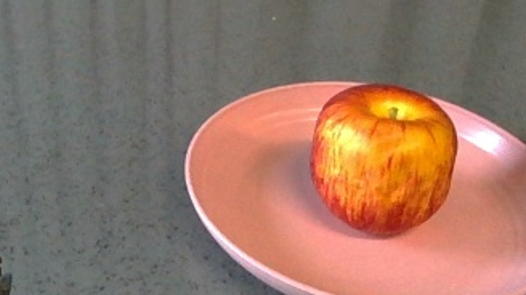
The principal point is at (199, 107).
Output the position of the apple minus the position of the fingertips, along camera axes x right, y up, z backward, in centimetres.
(7.5, 0.3, -18.9)
